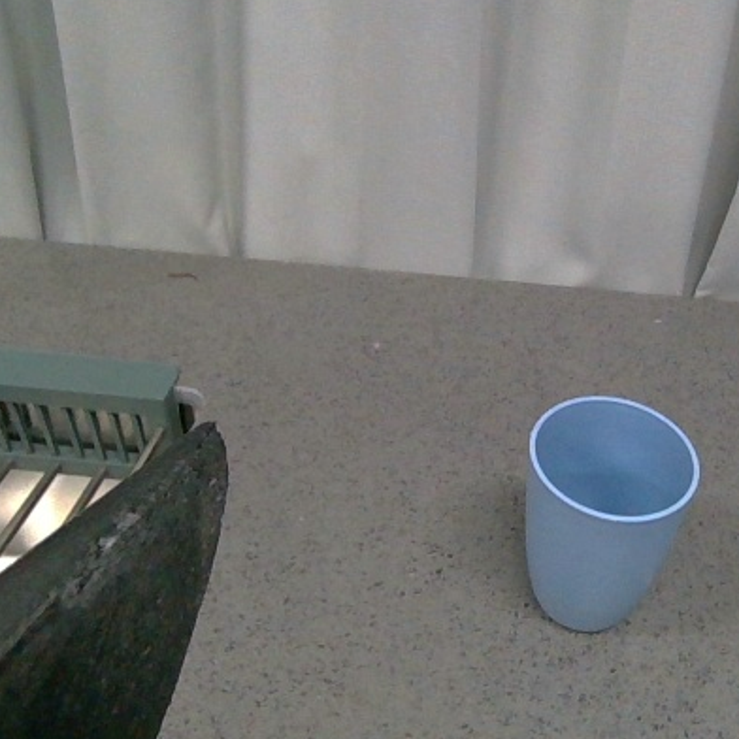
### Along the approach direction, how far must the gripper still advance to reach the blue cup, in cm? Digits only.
22.3

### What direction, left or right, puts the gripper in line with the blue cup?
right

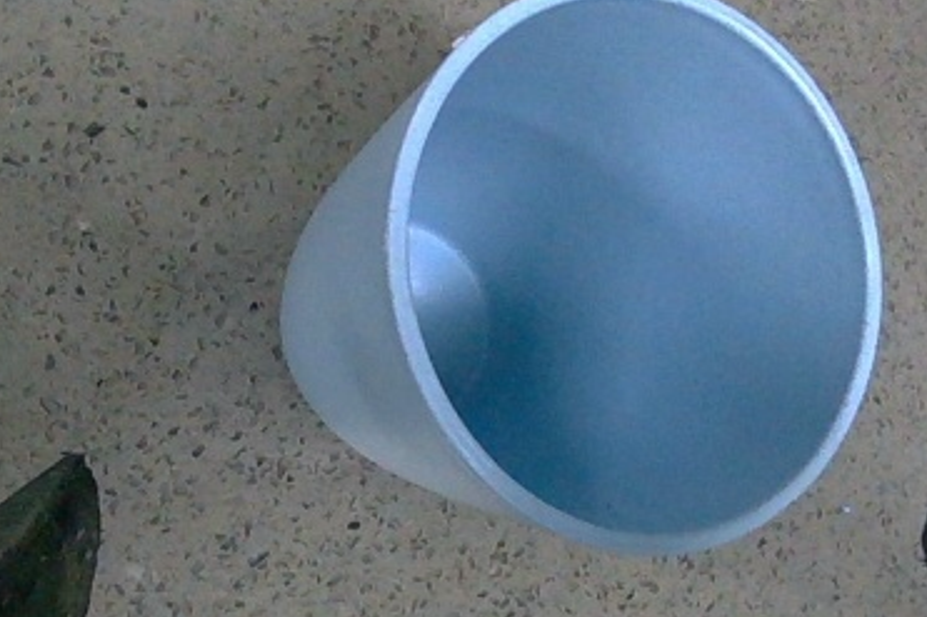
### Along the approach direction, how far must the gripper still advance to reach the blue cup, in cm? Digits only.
10.3

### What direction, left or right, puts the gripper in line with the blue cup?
right

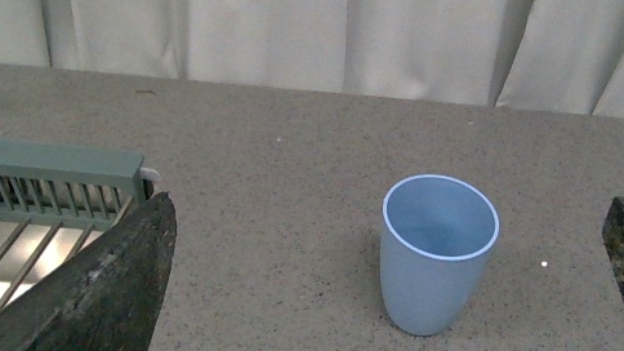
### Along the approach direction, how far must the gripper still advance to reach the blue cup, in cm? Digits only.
22.3

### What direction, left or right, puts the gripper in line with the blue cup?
right

